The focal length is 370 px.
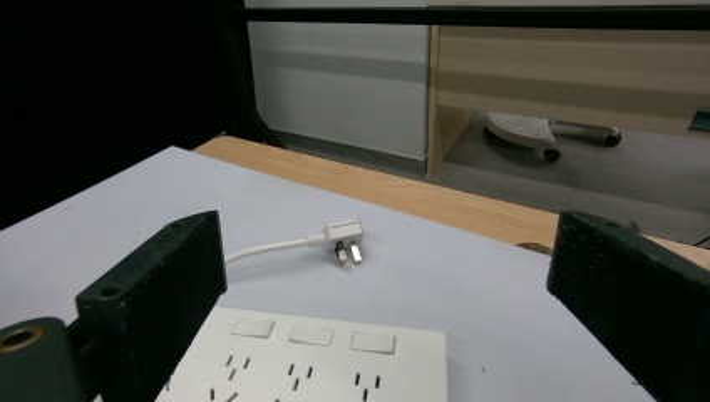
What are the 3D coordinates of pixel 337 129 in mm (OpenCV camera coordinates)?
(-80, -333, 1716)

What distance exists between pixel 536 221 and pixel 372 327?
250 millimetres

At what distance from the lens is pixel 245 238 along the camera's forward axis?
38.5cm

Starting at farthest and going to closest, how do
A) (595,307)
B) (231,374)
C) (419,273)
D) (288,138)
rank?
(288,138)
(419,273)
(231,374)
(595,307)

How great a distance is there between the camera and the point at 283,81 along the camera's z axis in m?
1.723

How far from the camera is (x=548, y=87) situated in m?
1.250

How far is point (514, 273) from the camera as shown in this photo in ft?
1.039

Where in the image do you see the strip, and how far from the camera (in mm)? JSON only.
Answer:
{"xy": [318, 359], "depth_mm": 238}

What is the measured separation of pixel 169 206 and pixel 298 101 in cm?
137.8

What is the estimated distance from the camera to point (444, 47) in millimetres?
1334

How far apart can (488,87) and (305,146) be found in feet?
2.970

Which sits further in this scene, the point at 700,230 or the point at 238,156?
the point at 700,230

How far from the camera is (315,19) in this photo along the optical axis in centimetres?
111.5

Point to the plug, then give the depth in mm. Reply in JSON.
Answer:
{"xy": [344, 233], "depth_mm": 332}

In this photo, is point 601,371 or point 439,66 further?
point 439,66

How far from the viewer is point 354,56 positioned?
4.899 feet

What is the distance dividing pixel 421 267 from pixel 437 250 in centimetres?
2.8

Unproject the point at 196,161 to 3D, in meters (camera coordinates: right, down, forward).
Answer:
(-0.235, -0.058, 0.541)

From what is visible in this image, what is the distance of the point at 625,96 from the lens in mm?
1156
